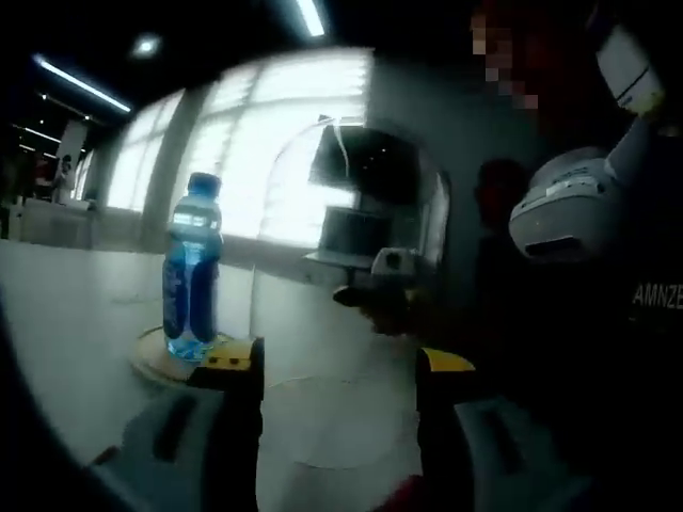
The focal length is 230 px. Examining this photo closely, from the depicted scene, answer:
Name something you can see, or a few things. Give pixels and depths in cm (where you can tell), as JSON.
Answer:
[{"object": "white table", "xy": [64, 320]}, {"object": "blue cap", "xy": [204, 184], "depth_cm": 20.1}]

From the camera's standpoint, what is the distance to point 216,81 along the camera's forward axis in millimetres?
1778

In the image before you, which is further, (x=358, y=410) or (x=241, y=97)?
(x=241, y=97)

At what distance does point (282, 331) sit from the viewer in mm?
392

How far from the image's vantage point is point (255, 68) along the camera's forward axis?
169.4 cm

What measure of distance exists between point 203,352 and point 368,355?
0.250 metres

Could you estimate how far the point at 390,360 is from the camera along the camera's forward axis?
329 millimetres

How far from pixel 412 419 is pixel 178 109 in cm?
337.4

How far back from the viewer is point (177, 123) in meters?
1.802

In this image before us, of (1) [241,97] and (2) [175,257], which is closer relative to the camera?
(2) [175,257]

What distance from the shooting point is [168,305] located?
0.179m

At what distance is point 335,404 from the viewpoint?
0.663 ft

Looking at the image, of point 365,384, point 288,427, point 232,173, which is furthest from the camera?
point 232,173

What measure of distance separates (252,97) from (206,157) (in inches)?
27.89

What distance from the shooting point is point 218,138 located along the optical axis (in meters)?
1.654

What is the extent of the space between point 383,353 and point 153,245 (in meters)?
2.483

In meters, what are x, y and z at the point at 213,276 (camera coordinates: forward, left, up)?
(0.211, 0.143, -0.031)

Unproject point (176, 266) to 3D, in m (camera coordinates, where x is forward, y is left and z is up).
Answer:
(0.178, 0.171, -0.018)
